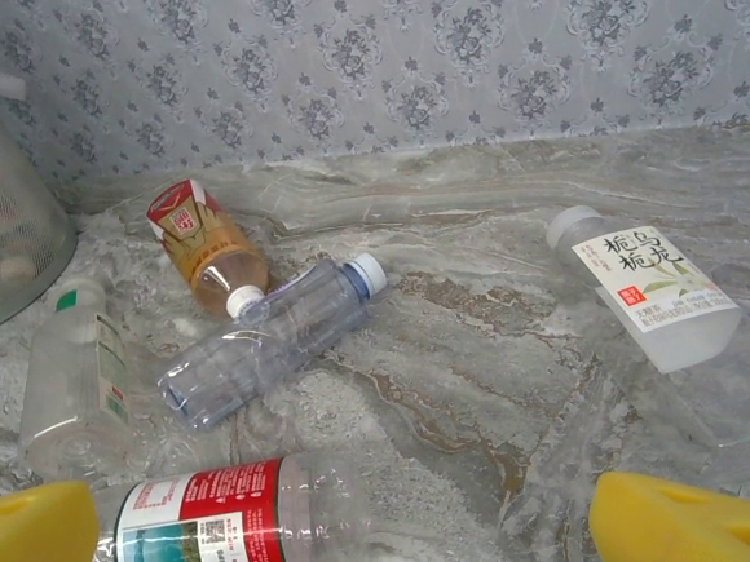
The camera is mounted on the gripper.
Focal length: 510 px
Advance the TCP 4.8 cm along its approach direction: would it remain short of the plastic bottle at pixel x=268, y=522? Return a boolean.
true

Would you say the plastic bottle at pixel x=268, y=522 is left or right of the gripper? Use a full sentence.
To grasp the plastic bottle at pixel x=268, y=522, the jaws have to slide left.

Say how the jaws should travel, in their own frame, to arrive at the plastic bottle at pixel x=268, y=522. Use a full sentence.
Using the gripper's own axes, the move from the fingertips to the plastic bottle at pixel x=268, y=522 is 3.5 cm to the left, 13.0 cm down and 11.2 cm forward.

